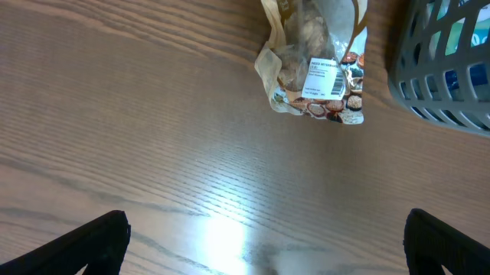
the crinkly snack bag at (314, 65) lateral offset from jaws:
6.7cm to the right
fingertip approach offset of the crinkly snack bag at (314, 65):
18.1cm
Fingers up or down in cam image for the crinkly snack bag at (314, 65):
up
